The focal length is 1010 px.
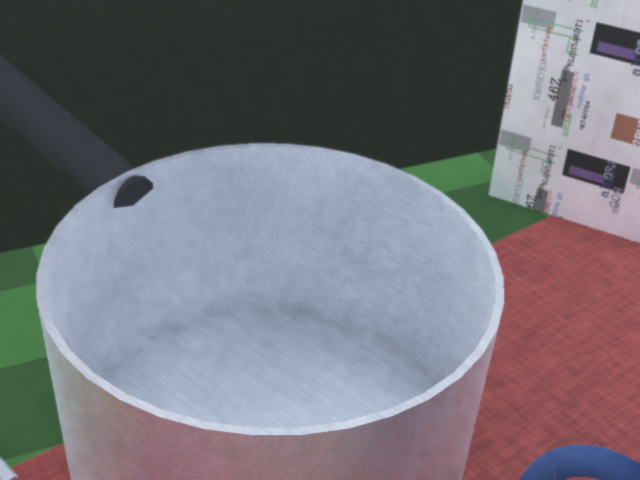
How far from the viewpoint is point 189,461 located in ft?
1.046

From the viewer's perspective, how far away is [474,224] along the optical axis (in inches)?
15.76

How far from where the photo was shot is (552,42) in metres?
0.522

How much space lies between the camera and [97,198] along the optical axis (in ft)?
1.328

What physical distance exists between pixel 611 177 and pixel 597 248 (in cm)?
3.9

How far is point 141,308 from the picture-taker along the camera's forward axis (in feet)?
1.499

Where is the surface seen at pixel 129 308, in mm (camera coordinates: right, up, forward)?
(-84, -30, 450)

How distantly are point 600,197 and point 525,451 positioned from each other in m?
0.180

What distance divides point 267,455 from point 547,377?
0.199 m

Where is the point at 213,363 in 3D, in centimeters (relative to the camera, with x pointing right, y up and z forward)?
(-4.8, -5.6, 46.1)

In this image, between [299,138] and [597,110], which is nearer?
[597,110]

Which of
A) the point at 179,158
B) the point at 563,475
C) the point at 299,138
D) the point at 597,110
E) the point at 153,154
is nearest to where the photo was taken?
the point at 563,475

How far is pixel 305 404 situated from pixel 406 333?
5.8cm

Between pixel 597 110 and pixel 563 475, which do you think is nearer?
pixel 563 475

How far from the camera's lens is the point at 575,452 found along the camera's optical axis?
31.2 centimetres

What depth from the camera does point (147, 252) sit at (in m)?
0.444

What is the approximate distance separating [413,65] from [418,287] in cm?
58.2

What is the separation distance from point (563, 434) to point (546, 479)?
128 mm

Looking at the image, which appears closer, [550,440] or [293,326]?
[550,440]

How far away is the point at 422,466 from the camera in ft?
1.132

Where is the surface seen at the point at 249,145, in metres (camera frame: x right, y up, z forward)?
(-0.031, 0.041, 0.440)

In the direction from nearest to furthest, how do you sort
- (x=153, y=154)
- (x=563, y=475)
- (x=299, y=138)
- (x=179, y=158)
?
1. (x=563, y=475)
2. (x=179, y=158)
3. (x=153, y=154)
4. (x=299, y=138)

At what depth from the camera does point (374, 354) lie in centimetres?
47.1
